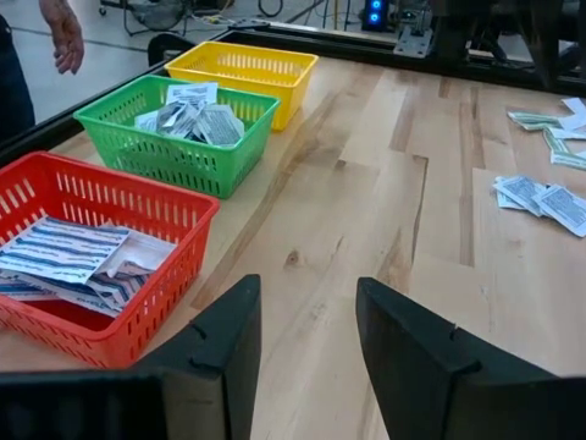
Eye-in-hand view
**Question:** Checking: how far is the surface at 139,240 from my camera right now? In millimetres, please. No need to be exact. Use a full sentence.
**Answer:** The surface at 139,240 lies at roughly 265 millimeters from the camera.

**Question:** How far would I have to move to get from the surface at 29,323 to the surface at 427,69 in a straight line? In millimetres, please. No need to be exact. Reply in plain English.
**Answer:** Straight-line distance, the surface at 29,323 to the surface at 427,69: 642 millimeters.

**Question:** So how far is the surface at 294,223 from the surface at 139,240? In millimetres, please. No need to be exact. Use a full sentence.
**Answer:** The distance from the surface at 294,223 to the surface at 139,240 is 123 millimeters.

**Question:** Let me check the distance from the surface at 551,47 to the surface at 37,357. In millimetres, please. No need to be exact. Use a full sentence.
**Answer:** The distance separating the surface at 551,47 and the surface at 37,357 is roughly 417 millimeters.

